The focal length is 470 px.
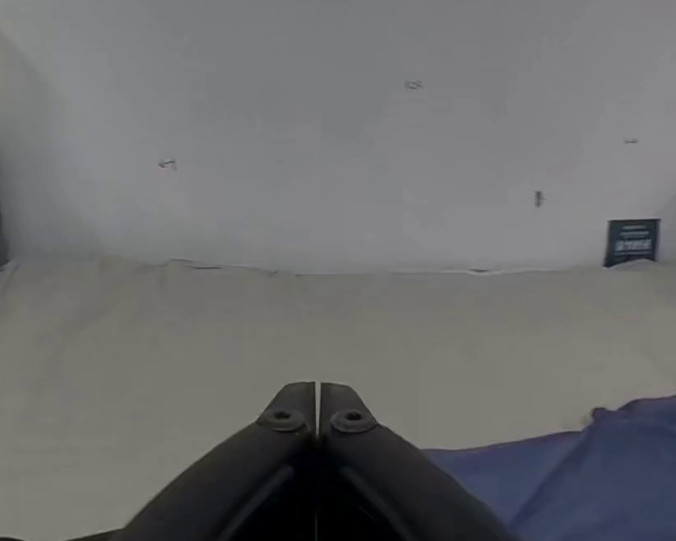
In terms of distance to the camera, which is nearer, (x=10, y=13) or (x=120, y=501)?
(x=120, y=501)

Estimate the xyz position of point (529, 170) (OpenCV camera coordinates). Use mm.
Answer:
(492, -241, 1116)

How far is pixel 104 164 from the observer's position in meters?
1.178

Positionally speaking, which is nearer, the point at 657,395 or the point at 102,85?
the point at 657,395

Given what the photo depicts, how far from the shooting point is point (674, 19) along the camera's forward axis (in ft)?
3.105

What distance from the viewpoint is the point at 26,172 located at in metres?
1.203

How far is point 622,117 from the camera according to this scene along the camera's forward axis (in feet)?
3.456

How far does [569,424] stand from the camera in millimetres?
554

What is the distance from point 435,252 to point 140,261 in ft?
2.503

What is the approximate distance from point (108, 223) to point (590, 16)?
1.445 m

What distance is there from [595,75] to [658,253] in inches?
21.64

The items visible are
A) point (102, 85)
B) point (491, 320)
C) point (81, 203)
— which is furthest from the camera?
point (81, 203)

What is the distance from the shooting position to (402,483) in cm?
7.6

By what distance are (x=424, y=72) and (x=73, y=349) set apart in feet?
3.177

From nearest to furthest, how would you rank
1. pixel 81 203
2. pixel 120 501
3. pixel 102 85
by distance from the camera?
pixel 120 501, pixel 102 85, pixel 81 203

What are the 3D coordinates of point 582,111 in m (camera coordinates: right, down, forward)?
(0.640, -0.387, 1.057)

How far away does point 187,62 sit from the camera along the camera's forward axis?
1076 millimetres

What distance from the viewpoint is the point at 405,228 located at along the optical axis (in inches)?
46.47

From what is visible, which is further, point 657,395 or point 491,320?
point 491,320

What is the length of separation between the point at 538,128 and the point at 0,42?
63.04 inches

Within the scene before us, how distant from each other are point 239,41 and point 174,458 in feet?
3.160

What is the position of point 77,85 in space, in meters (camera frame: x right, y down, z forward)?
(-0.739, -0.496, 1.109)

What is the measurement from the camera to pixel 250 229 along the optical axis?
3.959 feet
